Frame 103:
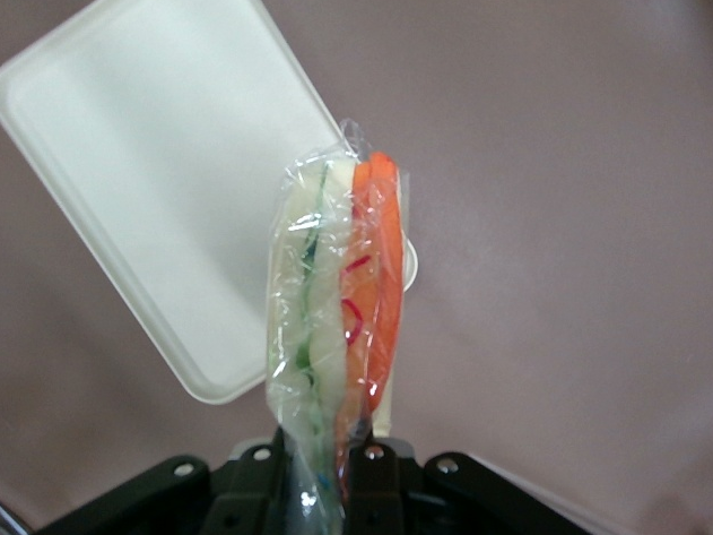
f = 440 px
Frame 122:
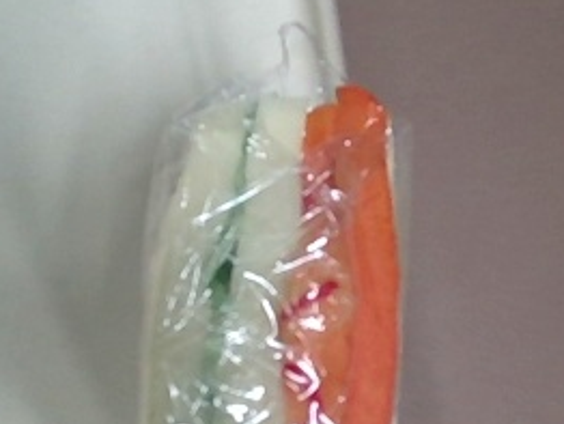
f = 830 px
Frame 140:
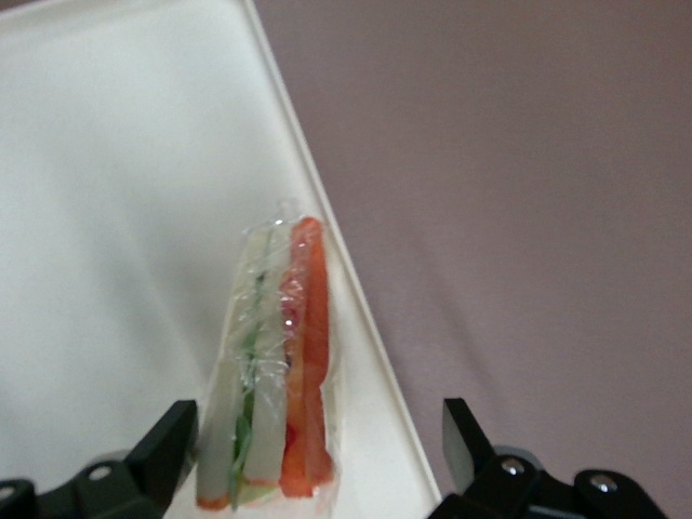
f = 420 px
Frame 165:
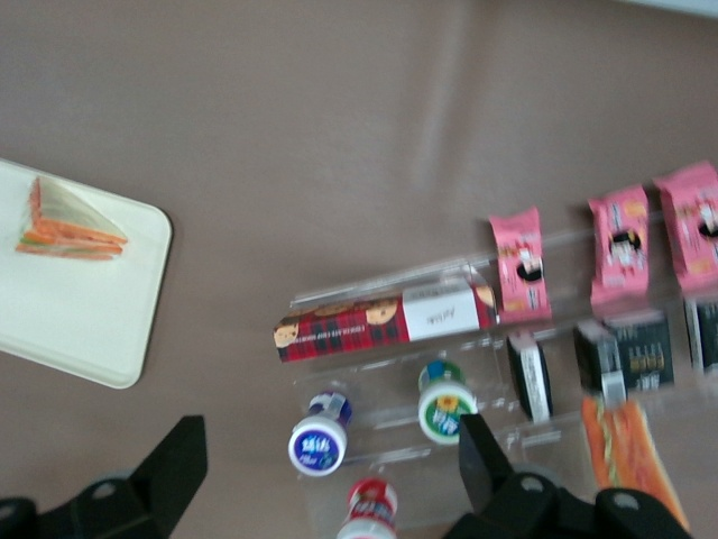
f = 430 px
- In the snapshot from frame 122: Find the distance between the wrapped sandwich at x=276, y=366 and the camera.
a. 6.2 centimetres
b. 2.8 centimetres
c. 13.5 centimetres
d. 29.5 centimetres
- c
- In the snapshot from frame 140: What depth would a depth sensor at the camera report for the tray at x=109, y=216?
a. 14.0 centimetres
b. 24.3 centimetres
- b
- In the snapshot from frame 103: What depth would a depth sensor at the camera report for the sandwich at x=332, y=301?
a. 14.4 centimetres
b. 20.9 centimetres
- a
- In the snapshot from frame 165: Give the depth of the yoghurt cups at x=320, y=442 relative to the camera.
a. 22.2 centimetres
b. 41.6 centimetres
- b
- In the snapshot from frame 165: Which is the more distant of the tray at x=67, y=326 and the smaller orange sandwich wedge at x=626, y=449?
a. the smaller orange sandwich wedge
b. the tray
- b
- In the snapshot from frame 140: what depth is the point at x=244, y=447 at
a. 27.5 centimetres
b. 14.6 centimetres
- b
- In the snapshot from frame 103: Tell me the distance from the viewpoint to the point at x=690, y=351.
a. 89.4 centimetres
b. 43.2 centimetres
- b
